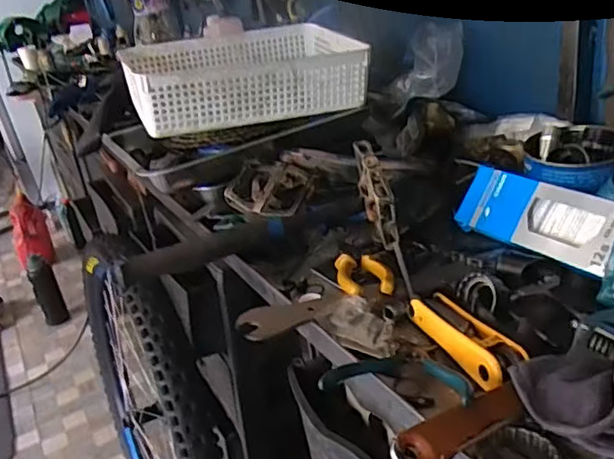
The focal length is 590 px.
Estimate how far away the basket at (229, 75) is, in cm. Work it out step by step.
Opposite edges: (128, 92), (370, 59)
Real size ≈ 36.7 cm
Size in the image = √((370 − 128)² + (92 − 59)²) = 244 px
Distance from the camera = focal length × real size / size in the image = 590 × 36.7 / 244 = 88.7 cm
